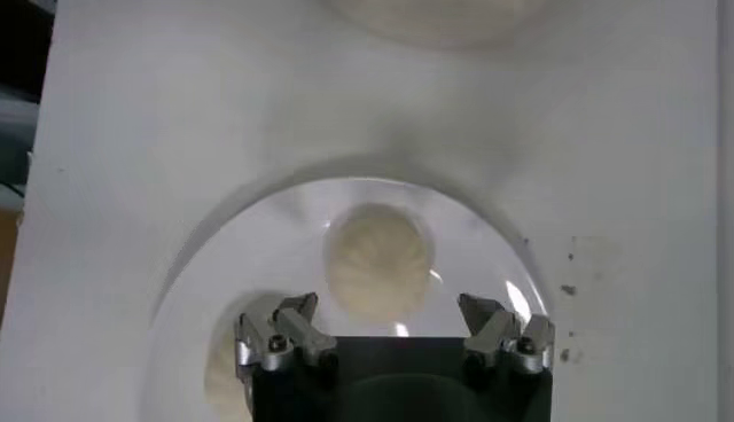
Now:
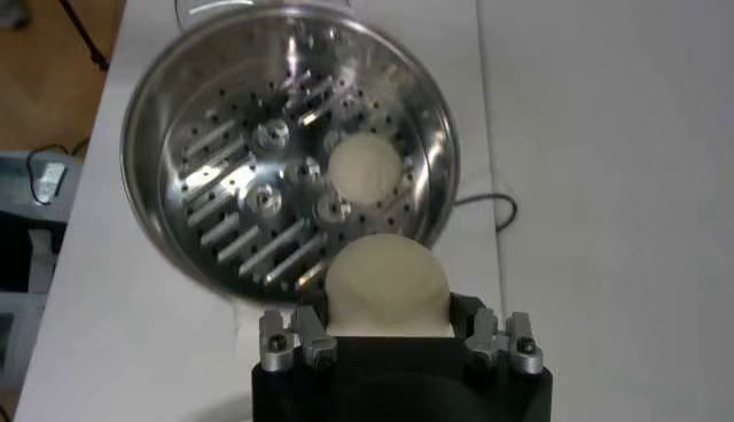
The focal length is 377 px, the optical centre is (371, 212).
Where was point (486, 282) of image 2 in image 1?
[697, 28]
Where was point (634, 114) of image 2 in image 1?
out of view
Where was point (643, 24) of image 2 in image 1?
out of view
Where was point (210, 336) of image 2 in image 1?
[296, 56]
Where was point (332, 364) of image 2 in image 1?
on the gripper
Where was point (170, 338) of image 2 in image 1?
[238, 52]
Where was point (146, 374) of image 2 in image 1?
[207, 97]
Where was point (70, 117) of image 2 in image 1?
out of view
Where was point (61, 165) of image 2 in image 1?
out of view
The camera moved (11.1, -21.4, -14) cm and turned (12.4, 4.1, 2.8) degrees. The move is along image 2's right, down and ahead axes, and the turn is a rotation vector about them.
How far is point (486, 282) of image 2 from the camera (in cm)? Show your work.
Same point in image 1: (697, 28)
Lens distortion: small
With the camera's turn undone = (697, 28) rotated by (-12.4, -4.1, -2.8) degrees = (624, 115)
Parallax in y = 115 - 282 = -167 px
Pixels from centre = 115 - 212 = -97 px
Depth = (focal length * move down - pixels from centre * move ahead) / parallax = (377 * (-21.4) - (-97) * (-14)) / (-167) = (-8067.8 - 1358) / (-167) = -9425.8 / (-167) = 56.4 cm
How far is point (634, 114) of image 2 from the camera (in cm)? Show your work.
Same point in image 1: out of view, so can't triangulate
Depth by eye ~ 71.2 cm
